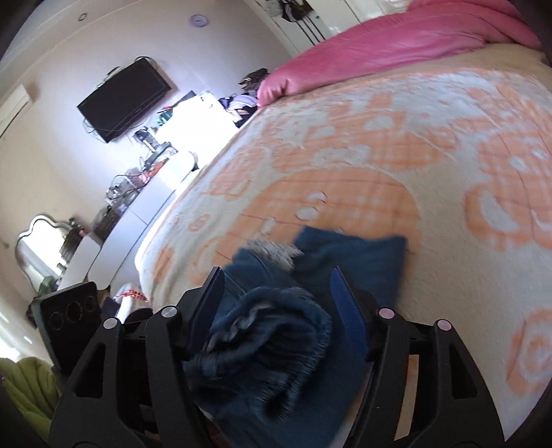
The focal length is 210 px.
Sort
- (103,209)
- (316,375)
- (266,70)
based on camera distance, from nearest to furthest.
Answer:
(316,375), (103,209), (266,70)

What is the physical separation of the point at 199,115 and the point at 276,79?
982mm

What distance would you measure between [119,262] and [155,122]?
1.21m

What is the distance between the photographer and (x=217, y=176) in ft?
2.02

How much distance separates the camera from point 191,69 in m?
1.69

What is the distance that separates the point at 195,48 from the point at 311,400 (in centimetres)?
275.5

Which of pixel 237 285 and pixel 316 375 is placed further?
pixel 237 285

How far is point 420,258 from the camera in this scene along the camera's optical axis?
14.6 centimetres

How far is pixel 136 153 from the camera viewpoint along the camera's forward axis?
1.42 m

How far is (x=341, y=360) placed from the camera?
0.399ft

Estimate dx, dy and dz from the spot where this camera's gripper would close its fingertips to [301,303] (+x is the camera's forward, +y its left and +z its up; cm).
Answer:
(1.6, -1.8, -2.4)

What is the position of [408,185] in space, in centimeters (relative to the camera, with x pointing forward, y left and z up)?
(20.1, -14.8, 3.9)

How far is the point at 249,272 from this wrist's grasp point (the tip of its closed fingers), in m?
0.08

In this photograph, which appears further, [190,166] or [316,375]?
[190,166]

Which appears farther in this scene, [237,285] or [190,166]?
[190,166]

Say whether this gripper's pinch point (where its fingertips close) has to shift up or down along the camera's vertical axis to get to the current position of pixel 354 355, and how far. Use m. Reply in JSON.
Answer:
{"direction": "down", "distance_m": 0.059}

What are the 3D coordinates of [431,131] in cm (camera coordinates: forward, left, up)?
(22.0, -22.0, 12.4)

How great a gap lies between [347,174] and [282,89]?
2.561ft

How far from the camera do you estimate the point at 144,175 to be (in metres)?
1.42

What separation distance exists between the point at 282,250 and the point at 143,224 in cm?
139.6

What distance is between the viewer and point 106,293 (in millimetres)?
1051

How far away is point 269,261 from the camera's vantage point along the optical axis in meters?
0.20

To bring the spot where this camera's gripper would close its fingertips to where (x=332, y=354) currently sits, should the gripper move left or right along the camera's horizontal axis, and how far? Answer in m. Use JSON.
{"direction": "right", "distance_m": 0.040}

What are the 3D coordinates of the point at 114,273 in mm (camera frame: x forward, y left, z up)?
(1112, 1107, -366)

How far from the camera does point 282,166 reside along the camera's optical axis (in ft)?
1.33

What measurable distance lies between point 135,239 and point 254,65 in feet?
8.16

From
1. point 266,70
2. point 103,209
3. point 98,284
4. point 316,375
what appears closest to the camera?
point 316,375
